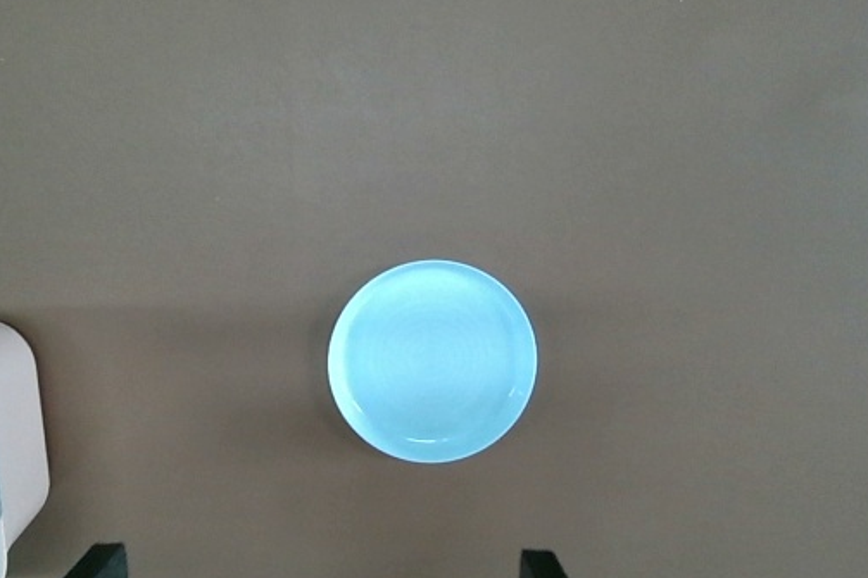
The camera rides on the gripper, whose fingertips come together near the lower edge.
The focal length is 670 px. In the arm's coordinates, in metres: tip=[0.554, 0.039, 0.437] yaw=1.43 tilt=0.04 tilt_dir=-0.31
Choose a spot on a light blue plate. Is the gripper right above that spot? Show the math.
Light blue plate: at (432, 358)
Spot straight below the gripper: (359, 314)
Offset right in the picture ≈ 0.065 m
Offset up in the picture ≈ -0.040 m
Picture right, in the arm's axes = (cos(yaw), sin(yaw)) = (cos(1.43), sin(1.43)) = (0.140, 0.990)
Picture up, in the arm's axes = (-sin(yaw), cos(yaw)) = (-0.990, 0.140)
Move = offset right * picture right + offset up * picture up = 0.065 * (0.140, 0.990) + (-0.040) * (-0.990, 0.140) = (0.049, 0.059) m
Goal = tip + move = (0.554, 0.039) + (0.049, 0.059) = (0.603, 0.098) m
Length of the move = sqrt(0.049^2 + 0.059^2) = 0.077 m
Lined up (within 0.02 m)? 0.077 >= 0.02, so no
